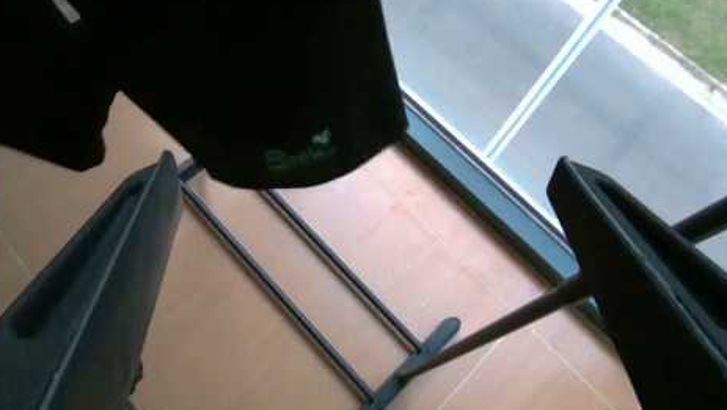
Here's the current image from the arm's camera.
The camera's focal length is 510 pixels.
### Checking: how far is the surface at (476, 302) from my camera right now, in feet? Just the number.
4.3

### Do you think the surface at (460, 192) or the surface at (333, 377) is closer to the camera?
surface at (333, 377)

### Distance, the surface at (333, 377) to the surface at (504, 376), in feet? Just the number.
1.4

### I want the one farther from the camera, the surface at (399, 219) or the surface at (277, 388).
surface at (399, 219)

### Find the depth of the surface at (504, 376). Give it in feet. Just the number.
4.1

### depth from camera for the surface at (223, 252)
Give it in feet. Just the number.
4.0

